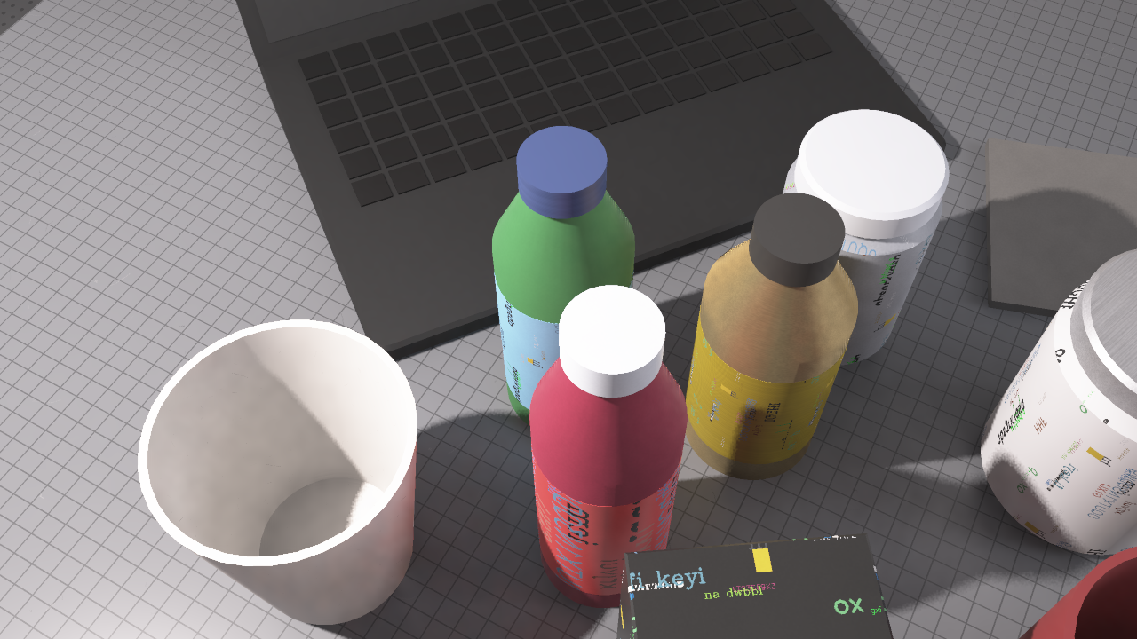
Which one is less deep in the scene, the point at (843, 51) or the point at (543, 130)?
The point at (543, 130)
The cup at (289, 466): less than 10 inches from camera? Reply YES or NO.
NO
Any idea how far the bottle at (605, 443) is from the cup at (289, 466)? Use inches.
Approximately 6.7 inches
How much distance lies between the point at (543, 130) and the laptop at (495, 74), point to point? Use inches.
Approximately 8.7 inches
